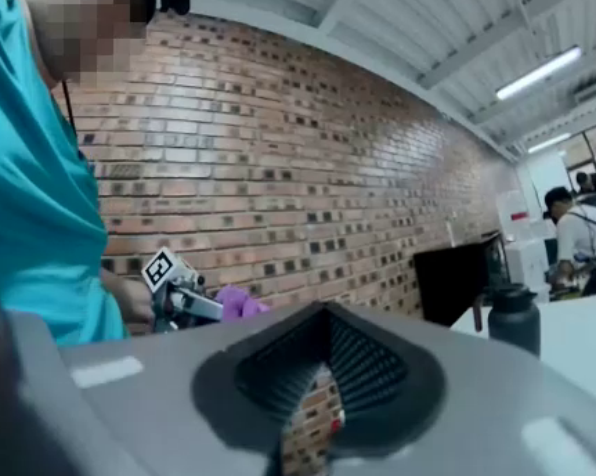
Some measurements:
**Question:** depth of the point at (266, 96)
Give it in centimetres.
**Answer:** 83.9 cm.

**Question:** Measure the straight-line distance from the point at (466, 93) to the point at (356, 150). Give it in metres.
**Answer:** Best guess: 2.667 m.

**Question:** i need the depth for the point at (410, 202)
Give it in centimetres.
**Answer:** Roughly 116.1 cm.

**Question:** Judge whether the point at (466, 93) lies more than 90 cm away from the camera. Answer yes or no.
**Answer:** yes

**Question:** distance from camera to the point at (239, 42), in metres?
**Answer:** I'd estimate 0.810 m.

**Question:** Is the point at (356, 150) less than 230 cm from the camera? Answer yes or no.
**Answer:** yes

